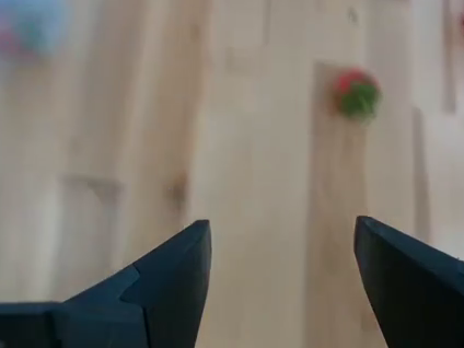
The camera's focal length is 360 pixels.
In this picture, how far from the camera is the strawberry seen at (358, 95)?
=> 0.26m.
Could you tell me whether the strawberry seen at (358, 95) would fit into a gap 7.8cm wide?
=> Yes.
